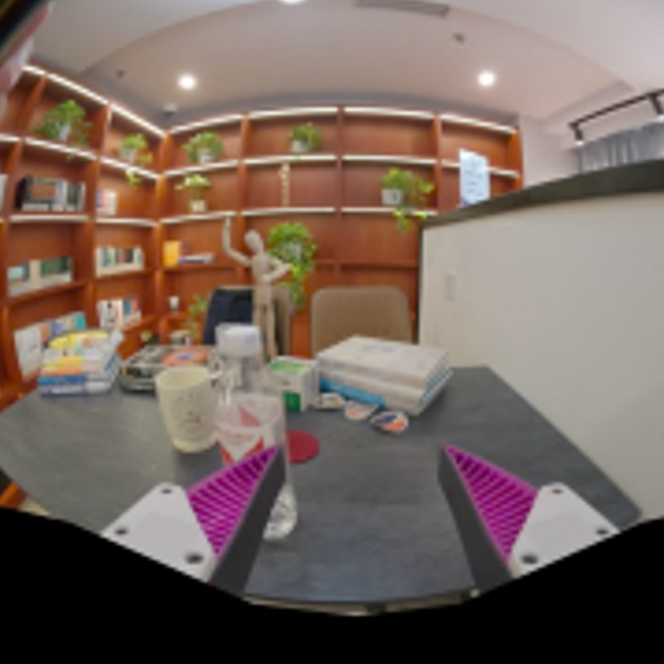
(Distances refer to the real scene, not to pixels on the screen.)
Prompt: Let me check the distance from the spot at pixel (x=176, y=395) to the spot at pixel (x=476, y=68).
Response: 2.563m

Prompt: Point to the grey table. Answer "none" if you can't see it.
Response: (x=406, y=521)

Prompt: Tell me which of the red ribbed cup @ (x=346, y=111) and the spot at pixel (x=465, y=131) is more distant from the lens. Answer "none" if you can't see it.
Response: none

